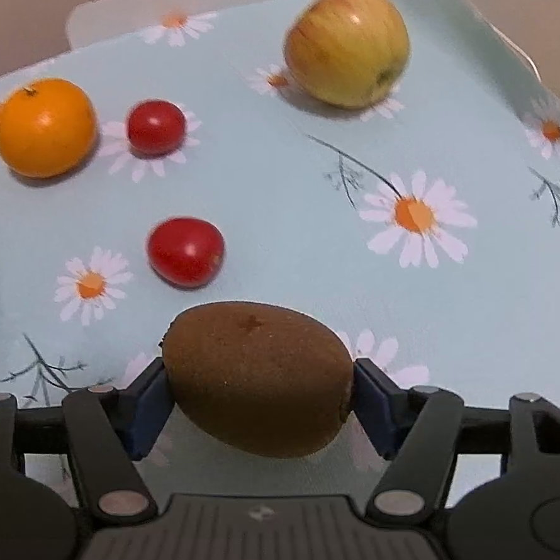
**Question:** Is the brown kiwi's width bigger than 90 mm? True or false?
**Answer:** False

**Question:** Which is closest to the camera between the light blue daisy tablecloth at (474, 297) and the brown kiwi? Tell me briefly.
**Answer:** the brown kiwi

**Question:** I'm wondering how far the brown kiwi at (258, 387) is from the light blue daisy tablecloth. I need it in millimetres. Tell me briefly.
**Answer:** Just about 129 mm.

